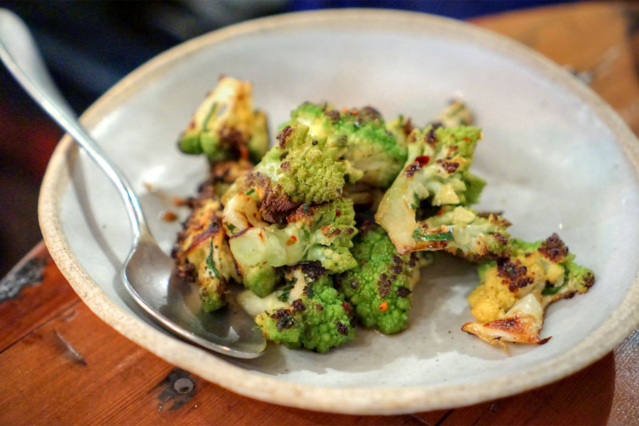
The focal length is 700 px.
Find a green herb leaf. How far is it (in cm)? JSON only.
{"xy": [211, 263], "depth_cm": 26.1}
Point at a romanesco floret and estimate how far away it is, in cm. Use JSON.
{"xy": [292, 237], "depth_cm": 24.4}
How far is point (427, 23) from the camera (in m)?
0.352
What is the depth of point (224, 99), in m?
0.312
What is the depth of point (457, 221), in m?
0.260
